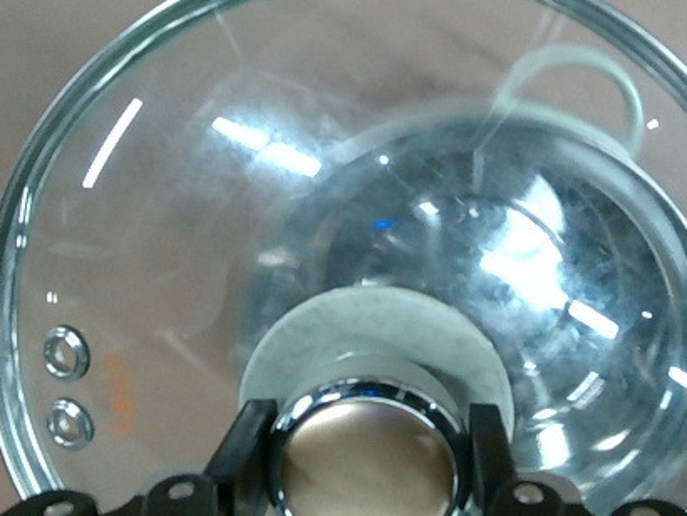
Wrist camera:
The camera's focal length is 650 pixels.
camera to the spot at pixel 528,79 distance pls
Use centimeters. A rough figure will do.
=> 38 cm from the camera.
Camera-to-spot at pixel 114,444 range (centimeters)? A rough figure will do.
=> Depth: 22 cm.
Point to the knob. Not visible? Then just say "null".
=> 367,473
